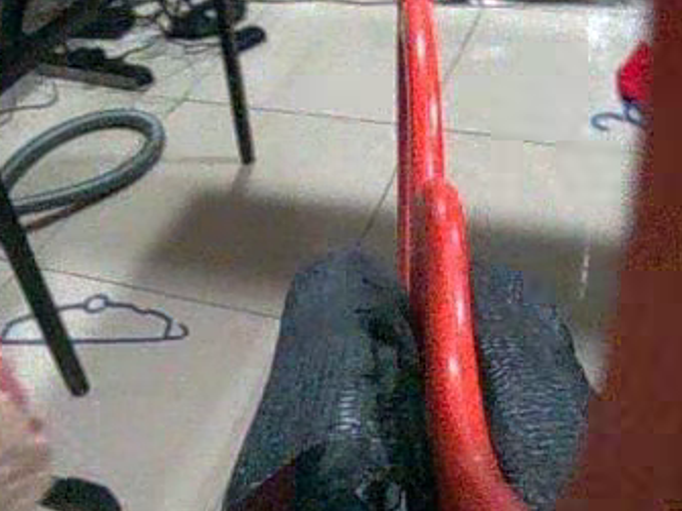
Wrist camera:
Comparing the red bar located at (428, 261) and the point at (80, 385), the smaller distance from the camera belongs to the red bar located at (428, 261).
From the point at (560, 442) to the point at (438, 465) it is one centimetre.
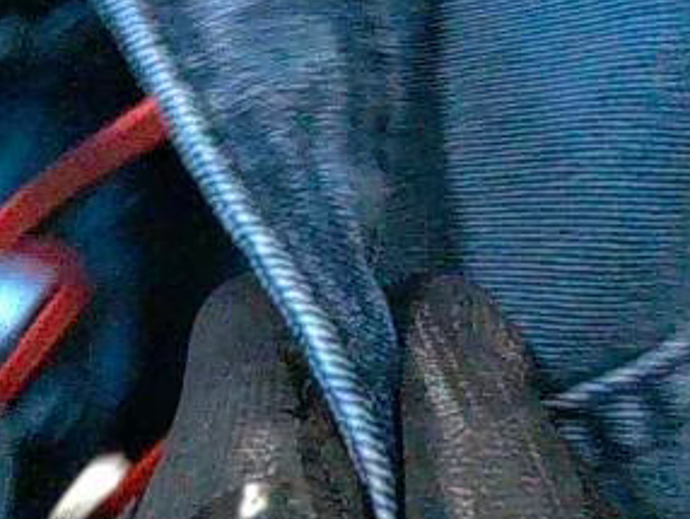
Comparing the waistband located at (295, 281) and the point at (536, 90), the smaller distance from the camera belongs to the waistband located at (295, 281).
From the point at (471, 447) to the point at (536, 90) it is six centimetres.
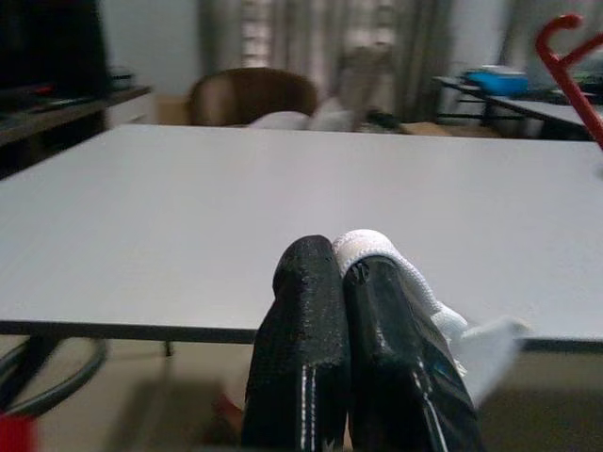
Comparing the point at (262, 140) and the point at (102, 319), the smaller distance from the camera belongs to the point at (102, 319).
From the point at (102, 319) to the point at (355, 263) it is twenty-seven centimetres.
